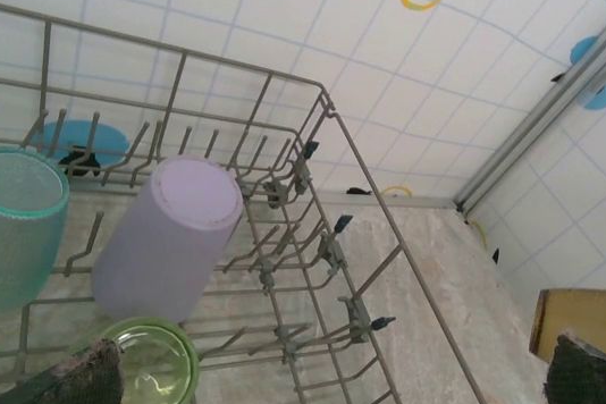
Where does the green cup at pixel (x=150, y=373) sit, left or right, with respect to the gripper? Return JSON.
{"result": "left"}
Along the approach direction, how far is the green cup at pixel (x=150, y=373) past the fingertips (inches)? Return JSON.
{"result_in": 4.3}
